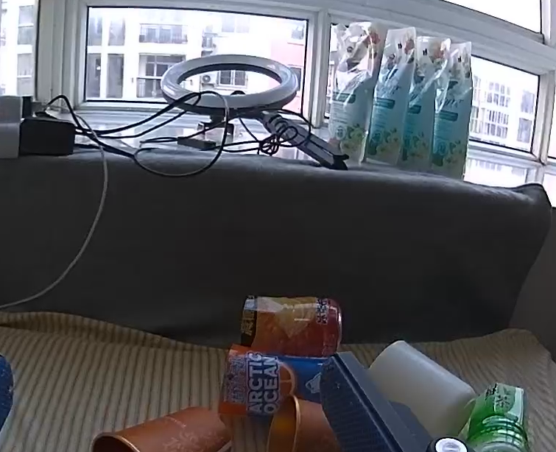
When you look at this photo, can you tell me which of the two, point (x=244, y=234) or point (x=375, y=135), is positioned farther away from the camera that took it? point (x=375, y=135)
When you look at this photo, can you tell me which of the two, point (x=414, y=332) or point (x=252, y=40), is positioned farther away from the camera that took it? point (x=252, y=40)
When you look at this photo, can you tell me which of the two, point (x=499, y=132) or point (x=85, y=304), is positioned farther away from the camera that took it? point (x=499, y=132)
Range to point (x=462, y=285)? 580 mm
Distance between point (x=244, y=234) and point (x=252, y=40) please 885 mm
Measure the straight-line distance from point (x=499, y=132) to point (x=375, y=135). 962 mm
